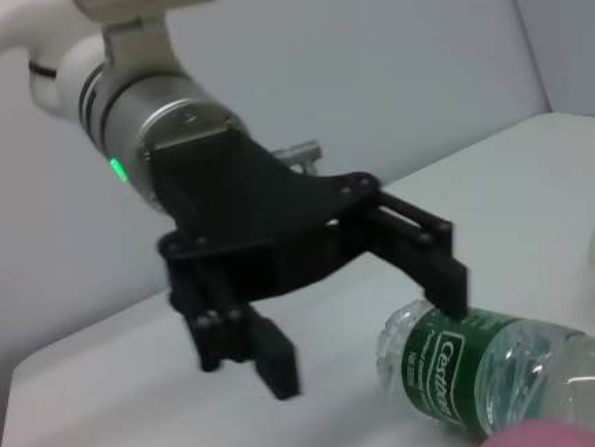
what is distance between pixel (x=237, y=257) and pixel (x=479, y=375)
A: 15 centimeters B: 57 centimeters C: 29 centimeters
A: 15 centimeters
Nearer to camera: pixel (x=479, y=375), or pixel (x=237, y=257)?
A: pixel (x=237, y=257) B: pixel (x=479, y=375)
A: pixel (x=237, y=257)
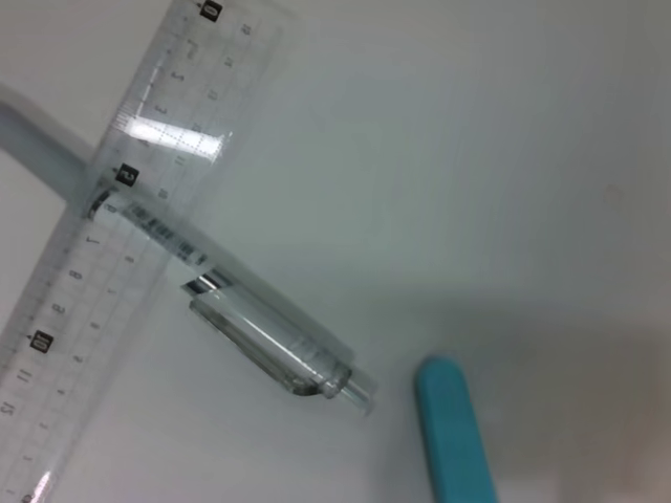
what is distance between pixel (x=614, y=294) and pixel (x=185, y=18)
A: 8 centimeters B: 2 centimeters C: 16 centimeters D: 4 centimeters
C: 16 centimeters
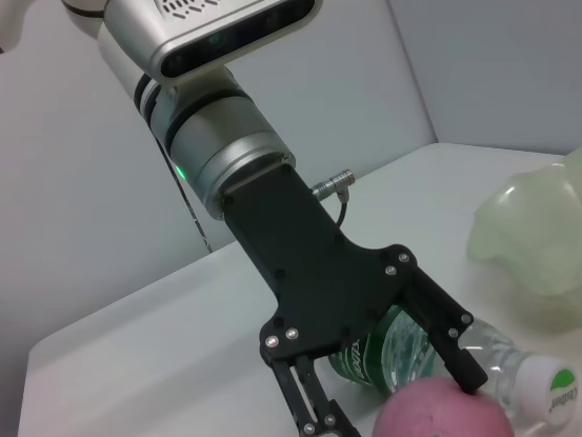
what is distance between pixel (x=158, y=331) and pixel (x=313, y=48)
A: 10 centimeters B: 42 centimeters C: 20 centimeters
B: 42 centimeters
